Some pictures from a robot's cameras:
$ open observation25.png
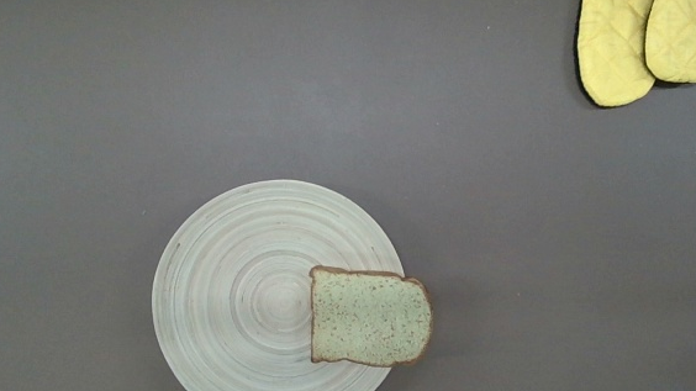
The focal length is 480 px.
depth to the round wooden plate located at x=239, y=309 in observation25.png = 58.5 centimeters
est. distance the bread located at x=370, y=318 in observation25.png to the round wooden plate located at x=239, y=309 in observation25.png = 16.1 centimeters
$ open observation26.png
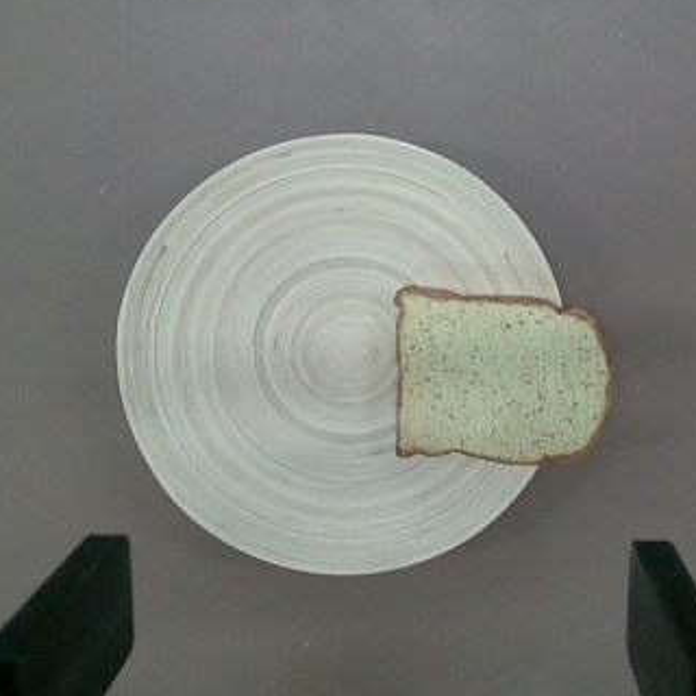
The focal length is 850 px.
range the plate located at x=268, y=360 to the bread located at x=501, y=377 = 16.2 centimeters
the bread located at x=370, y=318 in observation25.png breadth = 13.9 centimeters
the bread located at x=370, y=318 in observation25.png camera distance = 55.0 centimeters
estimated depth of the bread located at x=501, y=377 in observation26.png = 55.0 centimeters
